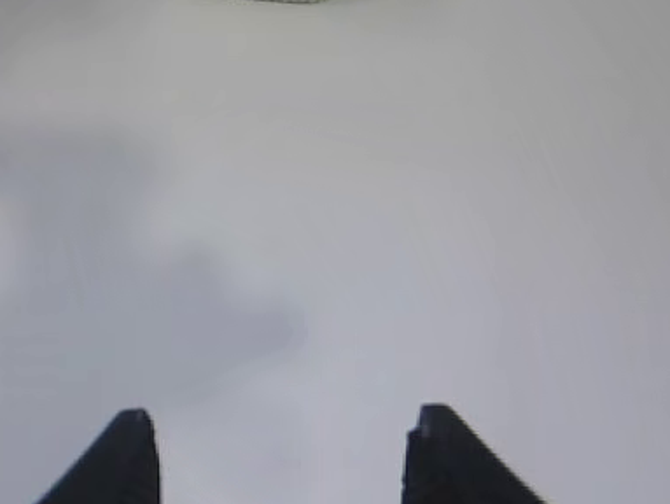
Please identify which of the spot at <42, 312> and the spot at <431, 58> is nearest the camera.
spot at <42, 312>

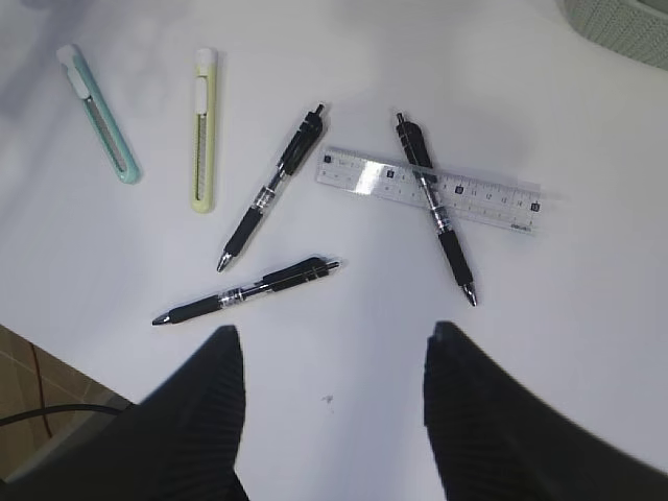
Please identify which of the spot at <174, 468> and the spot at <636, 184> is nearest the camera.
spot at <174, 468>

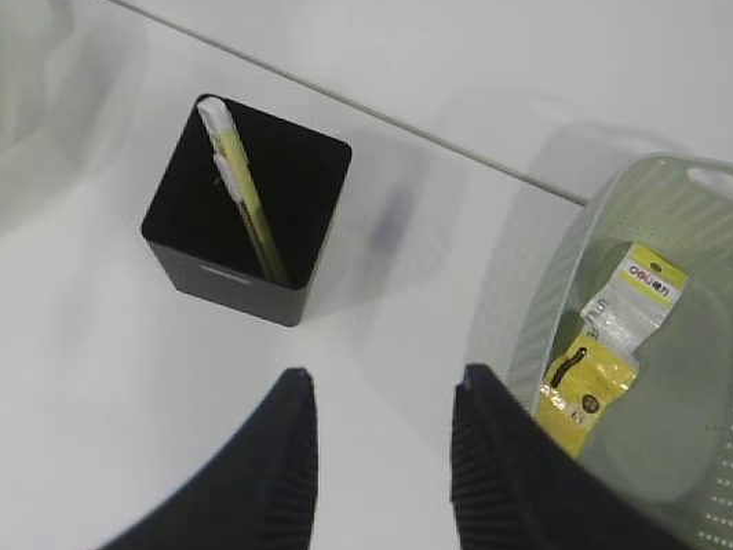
Please identify which of the spot at <703, 306> and the spot at <540, 365> is nearest the camera.
spot at <540, 365>

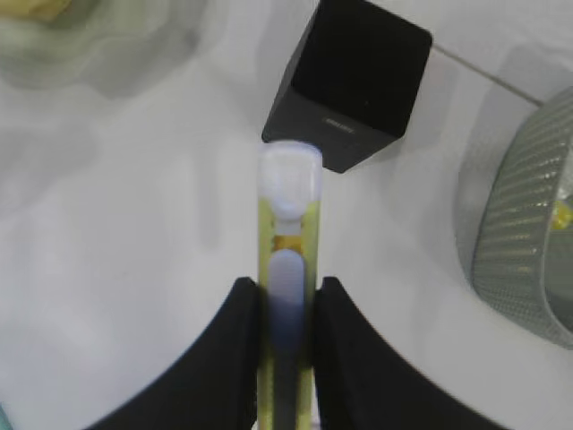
Please identify which of the spot at <289, 161> and the spot at <337, 393> is nearest the camera.
spot at <337, 393>

